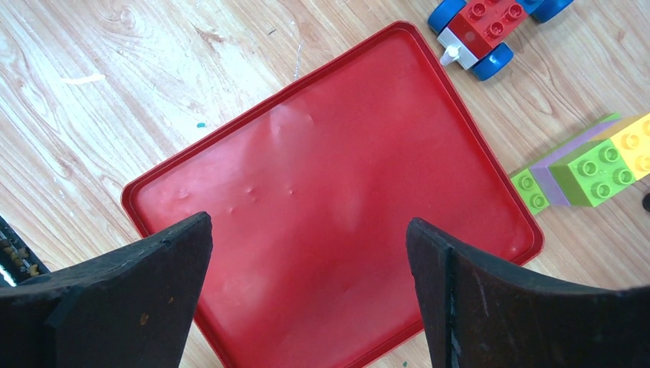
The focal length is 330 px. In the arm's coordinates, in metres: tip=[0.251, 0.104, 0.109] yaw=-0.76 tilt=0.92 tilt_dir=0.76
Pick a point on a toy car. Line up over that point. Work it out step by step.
Toy car: pixel (490, 27)
Where the gripper would land: (307, 212)
Offset right in the picture ≈ 0.113 m
Offset up in the picture ≈ 0.114 m
Picture right, in the arm's axes = (cos(yaw), sin(yaw)) = (cos(-0.76), sin(-0.76)) = (0.725, -0.689)
Picture up, in the arm's axes = (-sin(yaw), cos(yaw)) = (0.689, 0.725)
Move = offset right × picture right + offset up × picture up = 0.113 × (0.725, -0.689) + 0.114 × (0.689, 0.725) = (0.160, 0.005) m
Goal = tip + move = (0.251, 0.104) + (0.160, 0.005) = (0.411, 0.109) m
Length of the move = √(0.160² + 0.005²) = 0.160 m
Lined up before moving (within 0.02 m)? 0.160 ≥ 0.02, so no
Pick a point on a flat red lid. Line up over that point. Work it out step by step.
Flat red lid: pixel (338, 230)
Where the gripper would land: (307, 212)
Offset right in the picture ≈ 0.022 m
Offset up in the picture ≈ -0.013 m
Picture right, in the arm's axes = (cos(yaw), sin(yaw)) = (cos(-0.76), sin(-0.76)) = (0.725, -0.689)
Picture up, in the arm's axes = (-sin(yaw), cos(yaw)) = (0.689, 0.725)
Move = offset right × picture right + offset up × picture up = 0.022 × (0.725, -0.689) + (-0.013) × (0.689, 0.725) = (0.007, -0.025) m
Goal = tip + move = (0.251, 0.104) + (0.007, -0.025) = (0.258, 0.079) m
Length of the move = √(0.007² + (-0.025)²) = 0.026 m
Lined up before moving (within 0.02 m)? 0.026 ≥ 0.02, so no
